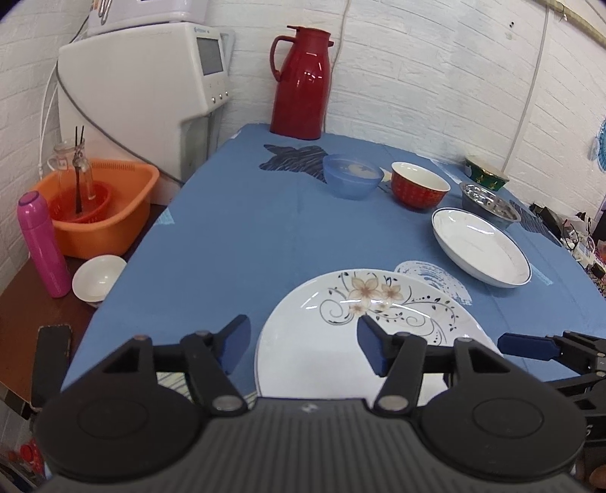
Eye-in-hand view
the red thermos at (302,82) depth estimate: 60.1 cm.
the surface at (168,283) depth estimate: 23.9 cm.
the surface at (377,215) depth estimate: 41.8 cm.
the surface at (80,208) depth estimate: 47.8 cm.
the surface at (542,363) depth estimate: 23.0 cm.
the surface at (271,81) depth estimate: 68.8 cm.
